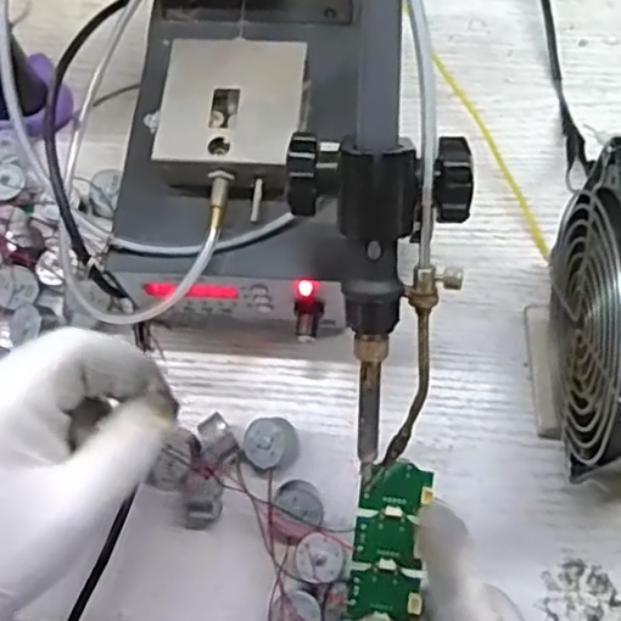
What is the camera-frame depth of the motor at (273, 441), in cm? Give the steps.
Edges: (239, 445), (299, 444)
Real size across the line of sight ~ 3.0 cm
Size in pixels = sqrt((299 - 239)**2 + (445 - 444)**2) = 60 px
Focal length ~ 730 px
Depth = focal length * real size / size in pixels = 730 * 3.0 / 60 = 36.5 cm
